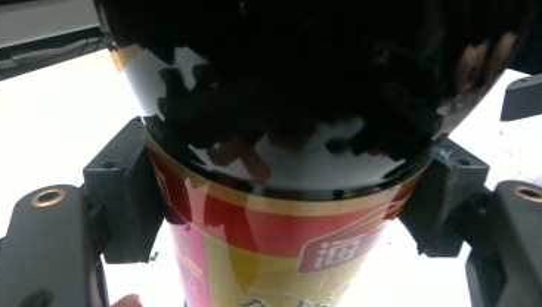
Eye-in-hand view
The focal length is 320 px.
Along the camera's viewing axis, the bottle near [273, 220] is 68 mm out.
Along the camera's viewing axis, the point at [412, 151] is 62 mm out.
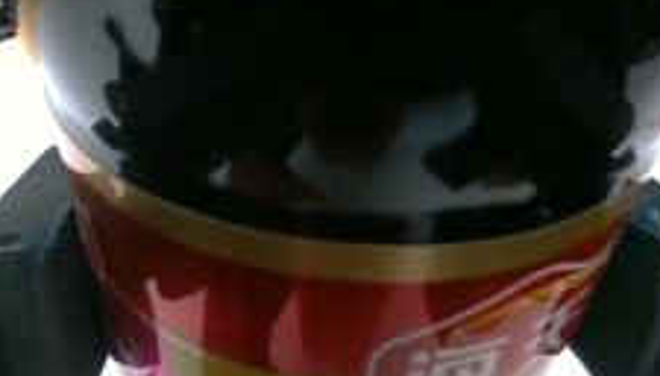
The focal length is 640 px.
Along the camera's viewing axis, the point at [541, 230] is 63 mm out.
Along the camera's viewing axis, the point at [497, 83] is 51 mm out.
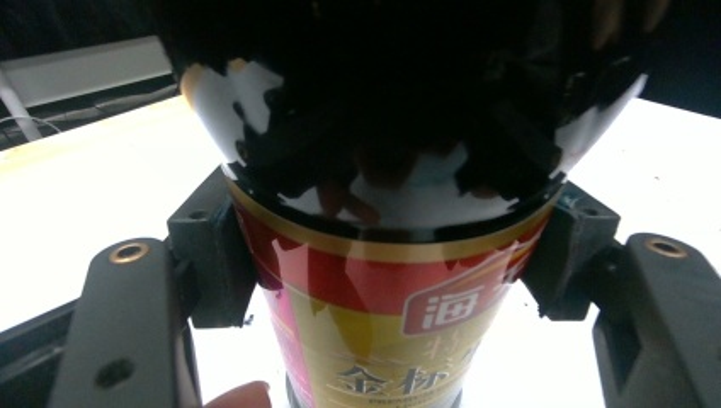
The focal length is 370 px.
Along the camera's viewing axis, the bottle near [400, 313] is 73 mm out.
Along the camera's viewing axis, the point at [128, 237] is 260 mm out.
